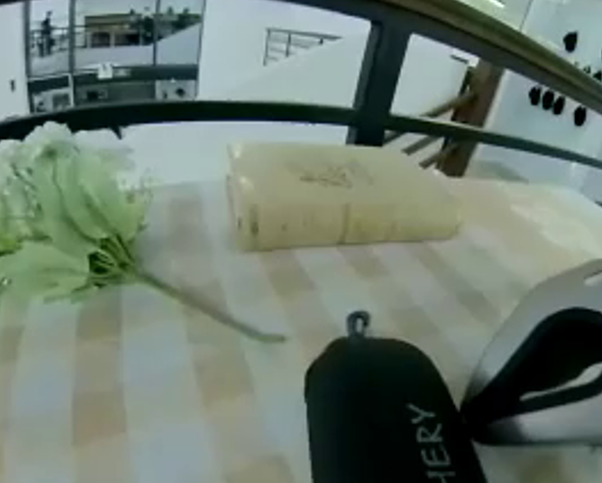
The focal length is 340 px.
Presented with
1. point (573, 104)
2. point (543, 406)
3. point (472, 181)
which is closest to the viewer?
point (543, 406)

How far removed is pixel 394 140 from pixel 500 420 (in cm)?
231.7

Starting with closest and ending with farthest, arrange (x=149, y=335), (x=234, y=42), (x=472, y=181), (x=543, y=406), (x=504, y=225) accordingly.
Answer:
1. (x=543, y=406)
2. (x=149, y=335)
3. (x=504, y=225)
4. (x=472, y=181)
5. (x=234, y=42)

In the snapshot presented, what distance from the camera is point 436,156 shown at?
95.25 inches

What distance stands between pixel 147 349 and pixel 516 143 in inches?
35.02

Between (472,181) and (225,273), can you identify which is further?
(472,181)

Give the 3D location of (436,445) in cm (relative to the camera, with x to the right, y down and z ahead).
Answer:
(4.3, 6.9, 9.8)

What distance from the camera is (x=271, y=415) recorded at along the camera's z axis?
0.171 metres

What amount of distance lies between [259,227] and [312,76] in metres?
1.837

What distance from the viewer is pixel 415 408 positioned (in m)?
0.110

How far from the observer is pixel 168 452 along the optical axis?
0.153 metres

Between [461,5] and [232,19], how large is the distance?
527.8 cm

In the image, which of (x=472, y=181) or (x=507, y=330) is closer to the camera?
(x=507, y=330)

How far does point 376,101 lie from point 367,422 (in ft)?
1.889

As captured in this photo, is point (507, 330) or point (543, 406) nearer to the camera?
point (543, 406)

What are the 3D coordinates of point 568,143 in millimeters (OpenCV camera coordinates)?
(2749, -1230, 3024)

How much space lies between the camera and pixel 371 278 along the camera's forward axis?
0.281 m

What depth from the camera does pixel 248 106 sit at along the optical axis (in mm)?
540

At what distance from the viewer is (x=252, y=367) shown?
0.199m

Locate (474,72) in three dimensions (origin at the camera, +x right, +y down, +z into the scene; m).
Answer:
(1.107, -1.239, 2.163)

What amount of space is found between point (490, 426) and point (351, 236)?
20.9cm

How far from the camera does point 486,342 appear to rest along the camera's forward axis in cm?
22.1

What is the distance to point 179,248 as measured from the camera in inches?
11.78
